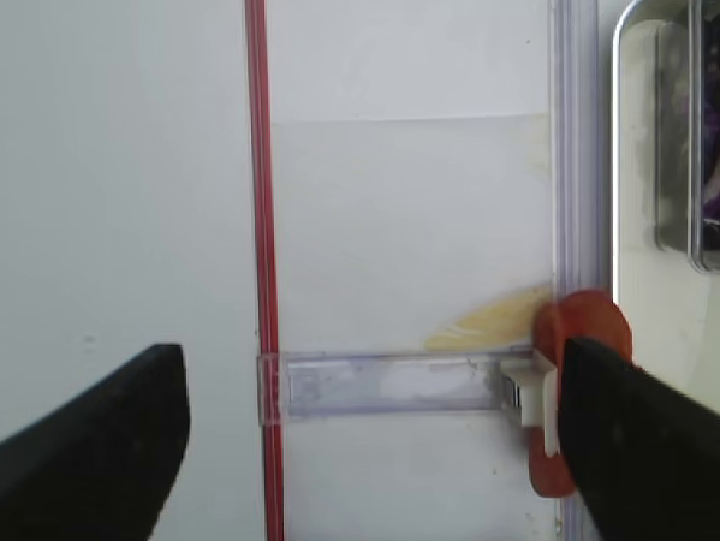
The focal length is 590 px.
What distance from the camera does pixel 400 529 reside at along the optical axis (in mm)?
344

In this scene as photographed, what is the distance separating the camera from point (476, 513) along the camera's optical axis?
13.47 inches

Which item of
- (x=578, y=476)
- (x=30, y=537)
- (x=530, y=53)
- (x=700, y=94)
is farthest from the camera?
(x=530, y=53)

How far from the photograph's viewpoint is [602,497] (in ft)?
0.340

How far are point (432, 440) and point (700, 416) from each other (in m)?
0.263

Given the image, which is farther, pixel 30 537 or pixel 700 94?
pixel 700 94

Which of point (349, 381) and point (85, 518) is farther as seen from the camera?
point (349, 381)

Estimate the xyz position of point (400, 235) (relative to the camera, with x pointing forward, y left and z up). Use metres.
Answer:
(0.323, -0.023, 0.020)

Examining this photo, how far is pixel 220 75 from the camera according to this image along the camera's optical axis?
31.4 centimetres

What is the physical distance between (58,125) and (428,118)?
199 millimetres

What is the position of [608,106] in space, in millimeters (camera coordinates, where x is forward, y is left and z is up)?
(313, -133, 88)

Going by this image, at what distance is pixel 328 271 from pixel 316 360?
5.1cm

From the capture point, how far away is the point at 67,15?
1.024 feet

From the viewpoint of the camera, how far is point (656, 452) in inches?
3.35

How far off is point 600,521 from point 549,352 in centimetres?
19.8

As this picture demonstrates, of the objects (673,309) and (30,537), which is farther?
(673,309)

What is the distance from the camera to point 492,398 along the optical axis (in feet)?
1.094

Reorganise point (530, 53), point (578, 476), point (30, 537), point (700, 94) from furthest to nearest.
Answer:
1. point (530, 53)
2. point (700, 94)
3. point (578, 476)
4. point (30, 537)

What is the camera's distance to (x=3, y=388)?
0.339 meters

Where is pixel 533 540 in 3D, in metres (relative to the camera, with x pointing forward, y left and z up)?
(0.343, -0.099, -0.154)

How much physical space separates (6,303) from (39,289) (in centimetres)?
2.0

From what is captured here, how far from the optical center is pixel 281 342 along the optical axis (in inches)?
13.08

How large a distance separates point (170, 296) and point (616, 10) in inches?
11.22
